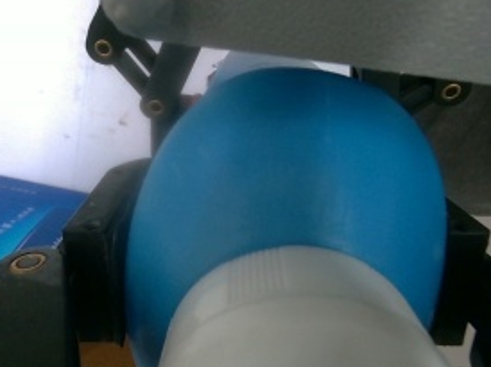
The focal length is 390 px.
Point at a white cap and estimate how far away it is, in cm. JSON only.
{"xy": [303, 326], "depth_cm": 4.7}
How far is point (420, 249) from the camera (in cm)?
7.0
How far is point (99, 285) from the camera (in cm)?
7.7
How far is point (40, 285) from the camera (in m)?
0.07
